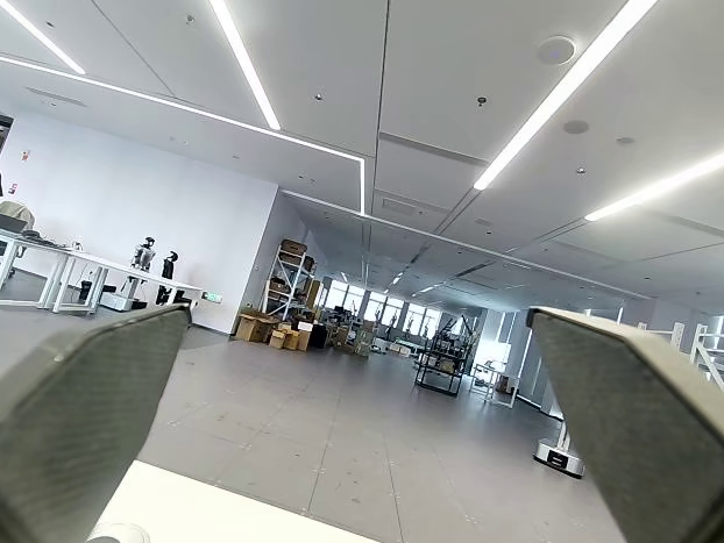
How much more depth does the spot at (489, 26) have than the spot at (11, 515)? Answer: 67.1 inches
So how far away from us is the spot at (192, 488) in this picture? Answer: 16.4 inches
What's the depth of the spot at (588, 376) in this frame? Answer: 2.6 inches
In this picture, how far from the camera is the spot at (134, 340)? Answer: 2.6 inches
Any idea how far the spot at (672, 428) is from the spot at (588, 376)? Answer: 0.7 inches
What's the as-the-crow-flies distance from the spot at (134, 340) to the spot at (11, 515)? Answer: 1.2 inches
For this image, determine the depth of the spot at (672, 428). Answer: 1.9 inches
